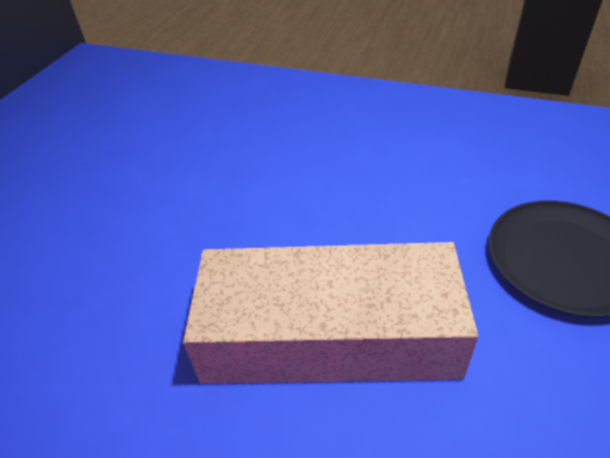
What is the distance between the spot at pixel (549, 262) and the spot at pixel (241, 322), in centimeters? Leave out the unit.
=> 31.6
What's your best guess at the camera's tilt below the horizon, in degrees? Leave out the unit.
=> 45
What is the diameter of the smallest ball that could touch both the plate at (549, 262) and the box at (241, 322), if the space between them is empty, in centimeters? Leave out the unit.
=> 5.2
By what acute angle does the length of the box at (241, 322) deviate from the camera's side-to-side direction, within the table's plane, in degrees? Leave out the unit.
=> 1
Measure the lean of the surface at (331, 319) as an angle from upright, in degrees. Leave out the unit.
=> 90
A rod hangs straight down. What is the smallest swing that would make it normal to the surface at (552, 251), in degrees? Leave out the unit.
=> 0
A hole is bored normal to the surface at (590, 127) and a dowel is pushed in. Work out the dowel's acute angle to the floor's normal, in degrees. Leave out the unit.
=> 0
